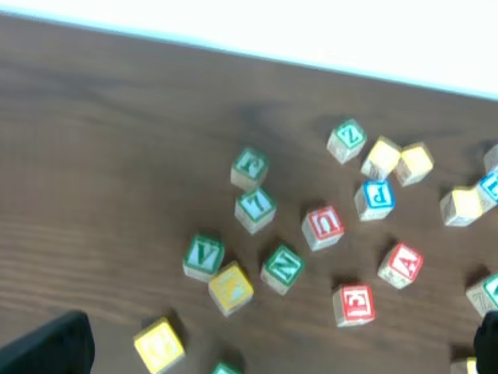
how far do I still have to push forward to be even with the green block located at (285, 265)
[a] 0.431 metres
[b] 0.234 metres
b

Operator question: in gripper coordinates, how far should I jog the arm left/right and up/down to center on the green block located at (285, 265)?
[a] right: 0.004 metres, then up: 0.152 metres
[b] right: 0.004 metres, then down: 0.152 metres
b

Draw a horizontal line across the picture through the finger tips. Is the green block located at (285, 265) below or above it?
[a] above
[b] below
a

